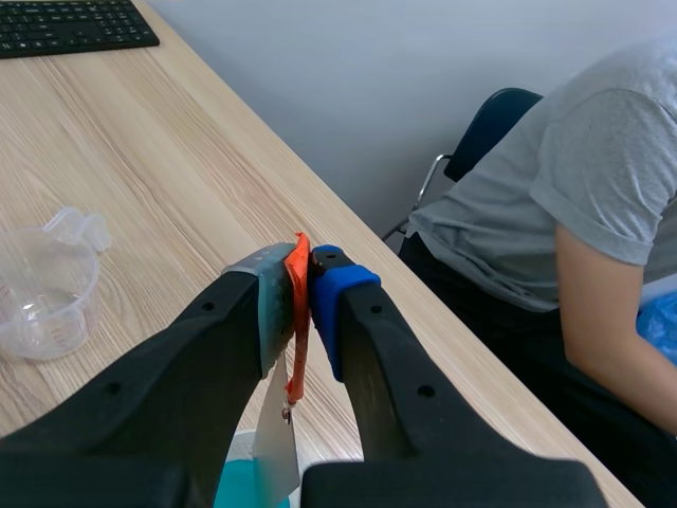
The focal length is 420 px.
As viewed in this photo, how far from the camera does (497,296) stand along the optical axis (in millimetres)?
764

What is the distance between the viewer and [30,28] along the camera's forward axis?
1.924 feet

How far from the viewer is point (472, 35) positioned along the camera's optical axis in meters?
0.789

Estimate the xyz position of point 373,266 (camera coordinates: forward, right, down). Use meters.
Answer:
(0.539, 0.037, 0.019)

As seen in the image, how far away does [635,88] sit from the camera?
471mm

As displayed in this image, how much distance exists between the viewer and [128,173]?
0.510 metres

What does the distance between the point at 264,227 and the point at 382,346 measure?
0.462 m

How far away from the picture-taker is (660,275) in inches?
26.47

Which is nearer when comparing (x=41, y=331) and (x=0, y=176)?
(x=41, y=331)

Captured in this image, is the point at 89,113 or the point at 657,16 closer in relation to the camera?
the point at 89,113

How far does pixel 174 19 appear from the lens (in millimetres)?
768

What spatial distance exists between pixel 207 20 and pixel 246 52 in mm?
88

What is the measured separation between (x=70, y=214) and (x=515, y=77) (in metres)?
0.840

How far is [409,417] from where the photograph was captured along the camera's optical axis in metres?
0.061

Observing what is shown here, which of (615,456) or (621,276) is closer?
(621,276)

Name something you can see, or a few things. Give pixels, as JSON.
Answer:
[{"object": "orange strip", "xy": [298, 329]}]

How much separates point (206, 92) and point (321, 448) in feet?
1.777

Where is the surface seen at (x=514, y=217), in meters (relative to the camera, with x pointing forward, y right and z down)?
(0.679, 0.278, -0.056)
